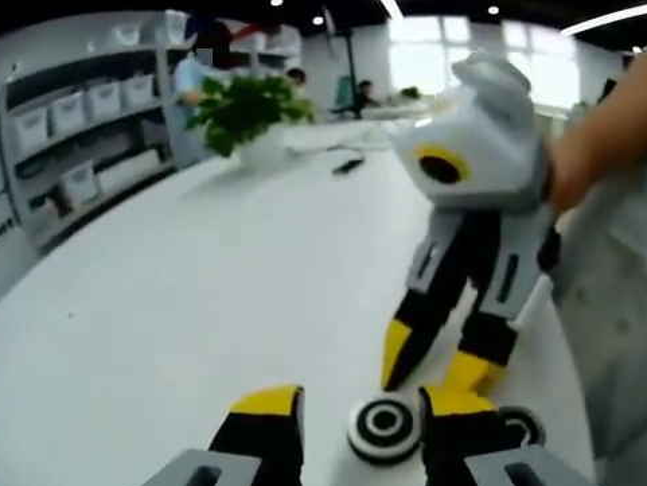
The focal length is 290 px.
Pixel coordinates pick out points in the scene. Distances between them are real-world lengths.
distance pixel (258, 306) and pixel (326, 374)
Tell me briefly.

Around 0.107 m.

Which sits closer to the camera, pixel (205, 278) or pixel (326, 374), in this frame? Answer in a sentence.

That's pixel (326, 374).

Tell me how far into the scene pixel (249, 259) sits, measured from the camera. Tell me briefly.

Estimated at 0.349 m.

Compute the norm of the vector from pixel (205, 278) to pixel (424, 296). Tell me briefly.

Just about 0.263 m.

